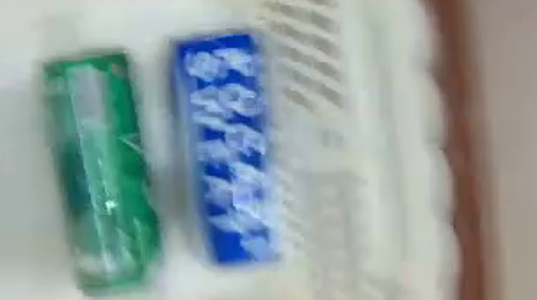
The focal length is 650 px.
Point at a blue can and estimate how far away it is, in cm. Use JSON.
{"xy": [223, 148], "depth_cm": 34.4}
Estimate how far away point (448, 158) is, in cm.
21.5
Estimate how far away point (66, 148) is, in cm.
32.3
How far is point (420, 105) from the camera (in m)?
0.220
